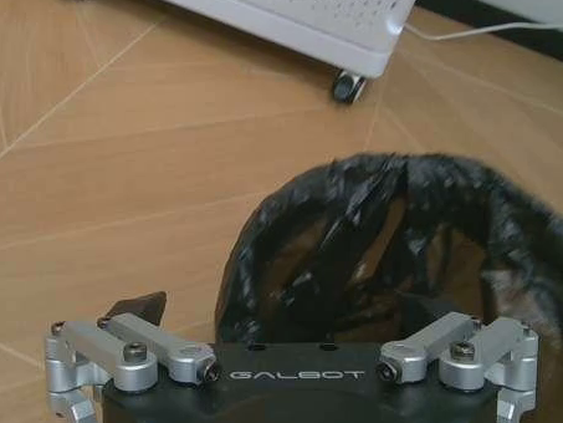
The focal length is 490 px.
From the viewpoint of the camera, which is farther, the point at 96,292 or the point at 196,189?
the point at 196,189

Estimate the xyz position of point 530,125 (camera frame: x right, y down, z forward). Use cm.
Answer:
(44.7, -15.6, 89.6)

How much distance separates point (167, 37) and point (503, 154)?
0.587 m

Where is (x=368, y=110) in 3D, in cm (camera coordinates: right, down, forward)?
(14.1, -16.6, 80.1)

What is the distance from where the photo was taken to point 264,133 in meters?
0.697

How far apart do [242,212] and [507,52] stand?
2.600ft

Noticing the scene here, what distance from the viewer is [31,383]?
0.412 m

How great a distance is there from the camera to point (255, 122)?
0.709 m

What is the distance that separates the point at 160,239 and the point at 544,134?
2.342 ft

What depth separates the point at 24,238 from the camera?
49.5 cm

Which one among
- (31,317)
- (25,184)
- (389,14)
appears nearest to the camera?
(31,317)

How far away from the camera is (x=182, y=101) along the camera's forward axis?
0.699 metres

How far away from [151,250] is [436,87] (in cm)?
62.6

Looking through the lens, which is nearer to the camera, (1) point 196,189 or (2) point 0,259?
(2) point 0,259

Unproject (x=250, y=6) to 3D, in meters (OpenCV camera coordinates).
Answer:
(-0.047, -0.309, 0.725)

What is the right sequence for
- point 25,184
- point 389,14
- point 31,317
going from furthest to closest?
point 389,14 → point 25,184 → point 31,317

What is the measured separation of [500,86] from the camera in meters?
0.959

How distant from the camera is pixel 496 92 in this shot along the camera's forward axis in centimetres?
94.1

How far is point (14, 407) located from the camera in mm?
397

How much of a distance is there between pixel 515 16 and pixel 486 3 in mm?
68

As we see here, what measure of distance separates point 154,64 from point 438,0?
694 mm

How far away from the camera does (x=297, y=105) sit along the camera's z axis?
0.761m
